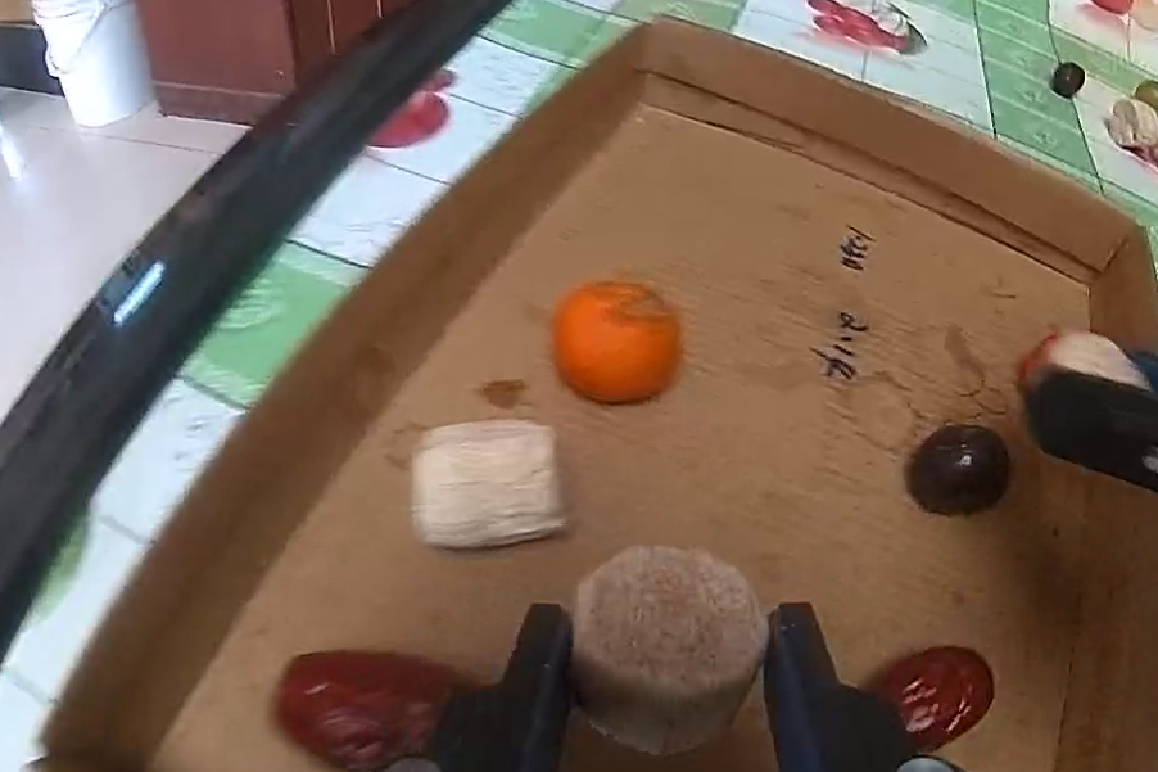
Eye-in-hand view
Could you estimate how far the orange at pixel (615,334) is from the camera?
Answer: 18.9 cm
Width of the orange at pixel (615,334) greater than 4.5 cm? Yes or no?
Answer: no
